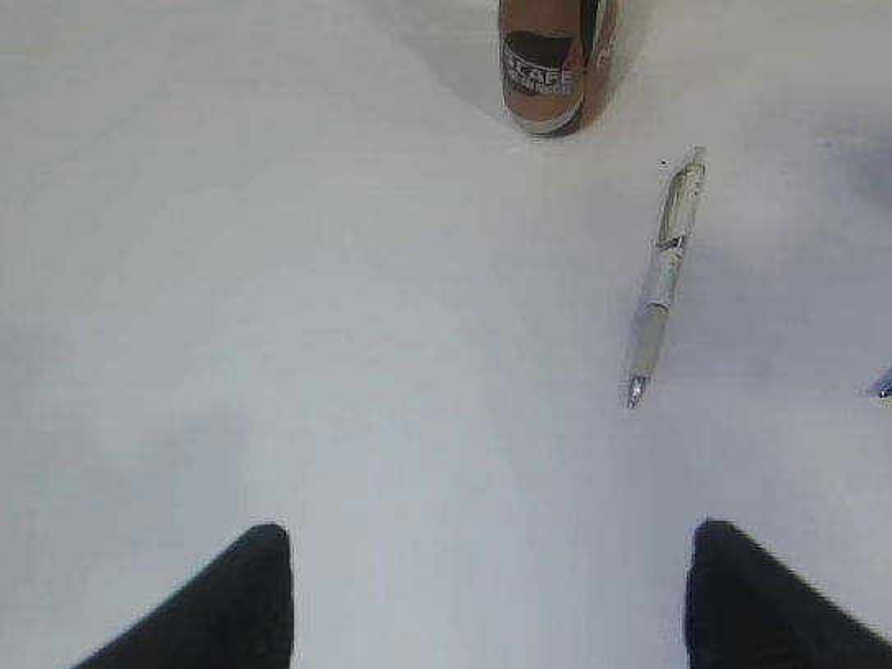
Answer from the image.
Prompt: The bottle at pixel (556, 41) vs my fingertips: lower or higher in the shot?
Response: higher

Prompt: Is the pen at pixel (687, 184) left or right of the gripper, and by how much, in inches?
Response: right: 4.3

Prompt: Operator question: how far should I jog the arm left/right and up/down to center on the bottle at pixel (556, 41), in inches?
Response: right: 1.3, then up: 3.1

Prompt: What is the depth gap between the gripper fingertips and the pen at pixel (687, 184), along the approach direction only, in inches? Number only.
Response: 13.2

